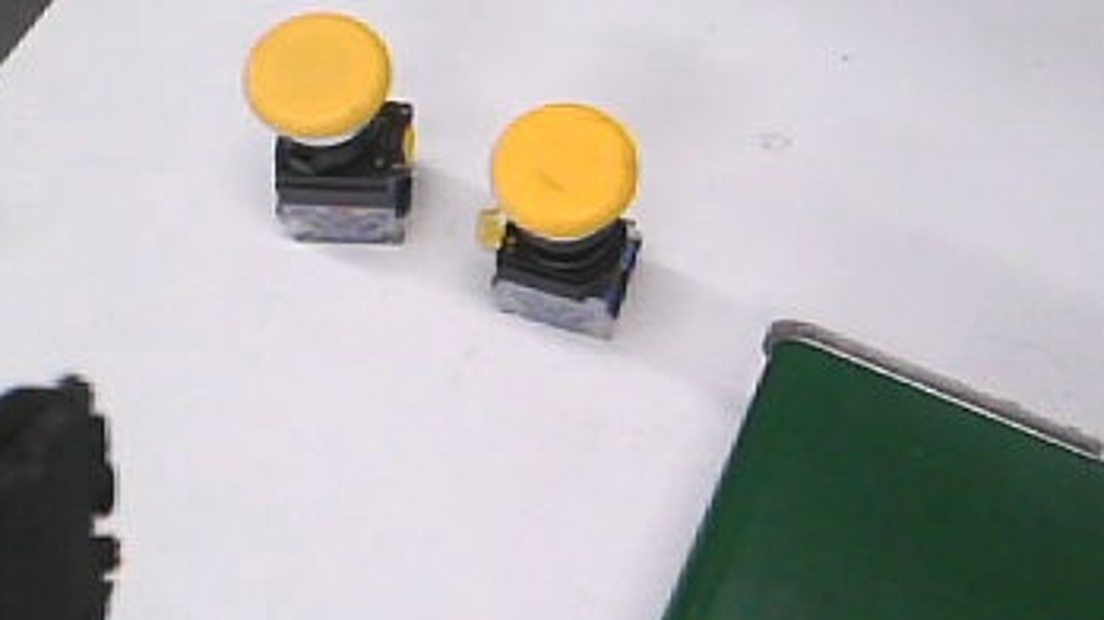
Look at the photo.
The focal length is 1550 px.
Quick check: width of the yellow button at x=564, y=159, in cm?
approx. 3.6 cm
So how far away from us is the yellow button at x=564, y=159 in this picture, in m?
approx. 0.389 m
